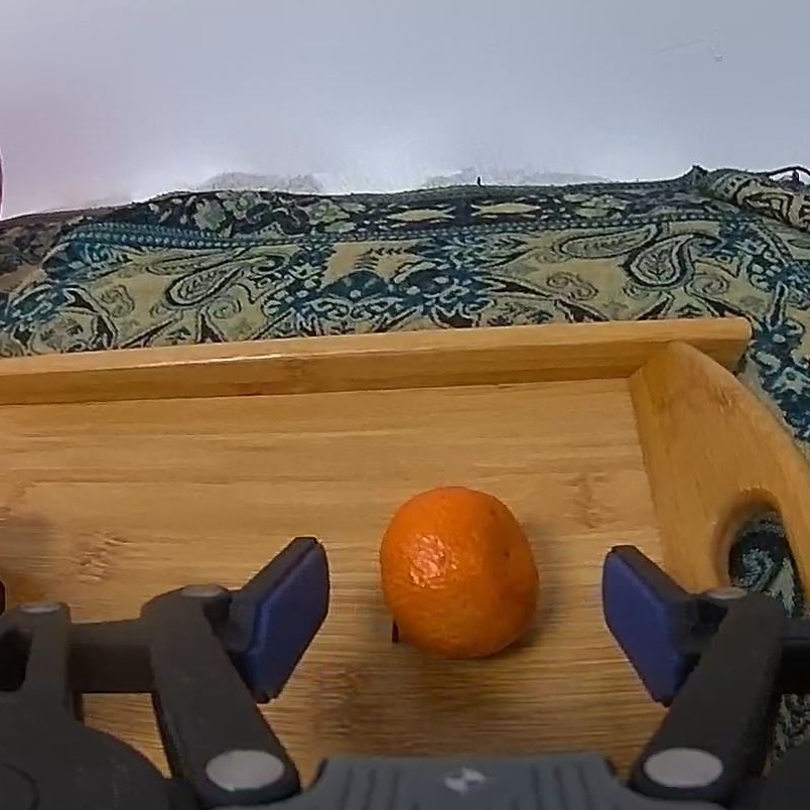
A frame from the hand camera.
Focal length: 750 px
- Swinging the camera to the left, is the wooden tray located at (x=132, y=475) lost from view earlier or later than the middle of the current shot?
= later
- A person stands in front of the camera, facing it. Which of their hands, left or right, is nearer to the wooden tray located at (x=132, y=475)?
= right
